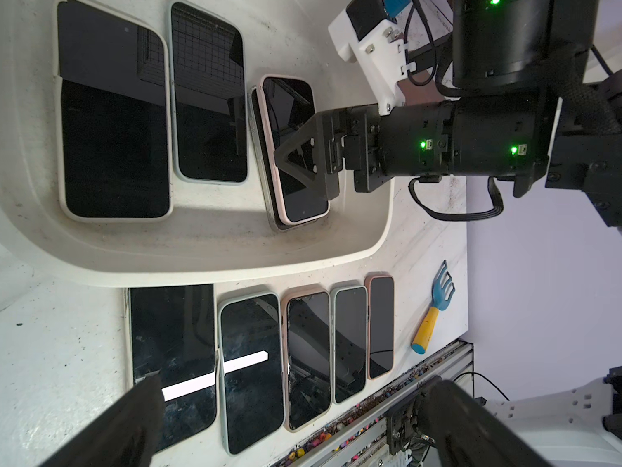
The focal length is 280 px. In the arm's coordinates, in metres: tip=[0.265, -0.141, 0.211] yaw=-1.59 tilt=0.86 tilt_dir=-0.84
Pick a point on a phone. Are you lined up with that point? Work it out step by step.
Phone: pixel (208, 94)
Going straight down, the gripper lands at: (157, 313)
Gap right in the picture ≈ 0.037 m
Gap up in the picture ≈ 0.194 m
Picture right, in the arm's axes = (cos(yaw), sin(yaw)) = (cos(-1.59), sin(-1.59)) = (-0.019, -1.000)
Picture up, in the arm's axes = (-sin(yaw), cos(yaw)) = (1.000, -0.019)
Move = gap right × picture right + gap up × picture up = 0.037 × (-0.019, -1.000) + 0.194 × (1.000, -0.019) = (0.193, -0.041) m
New position = tip + move = (0.265, -0.141) + (0.193, -0.041) = (0.458, -0.182) m
Length of the move = √(0.193² + (-0.041)²) = 0.197 m
Lined up (within 0.02 m)? 0.197 ≥ 0.02, so no
